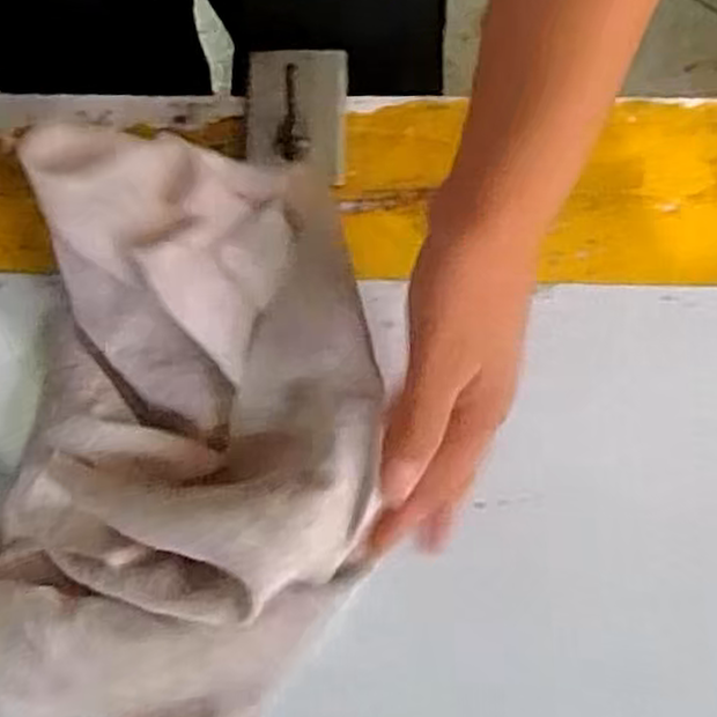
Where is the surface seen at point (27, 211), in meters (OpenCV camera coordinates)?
(-0.179, -0.082, 0.462)

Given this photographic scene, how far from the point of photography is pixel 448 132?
475mm

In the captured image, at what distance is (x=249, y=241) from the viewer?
369 mm

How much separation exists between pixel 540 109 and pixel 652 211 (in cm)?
18.2

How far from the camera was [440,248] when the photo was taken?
0.320 meters

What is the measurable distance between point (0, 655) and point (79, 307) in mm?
148

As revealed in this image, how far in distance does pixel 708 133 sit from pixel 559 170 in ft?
0.683

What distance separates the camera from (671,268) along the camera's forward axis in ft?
1.487

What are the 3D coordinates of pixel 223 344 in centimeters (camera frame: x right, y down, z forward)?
(-5.8, -0.9, 37.9)

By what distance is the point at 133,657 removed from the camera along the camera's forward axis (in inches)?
15.55

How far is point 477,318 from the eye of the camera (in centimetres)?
31.4

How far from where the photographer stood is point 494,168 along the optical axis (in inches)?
12.19

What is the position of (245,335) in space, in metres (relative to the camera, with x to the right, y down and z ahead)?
(-0.049, -0.012, 0.382)

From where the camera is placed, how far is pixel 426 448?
1.064 ft

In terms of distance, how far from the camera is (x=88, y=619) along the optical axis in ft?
1.298

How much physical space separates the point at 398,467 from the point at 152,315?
0.521 feet

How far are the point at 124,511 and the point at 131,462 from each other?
0.035m
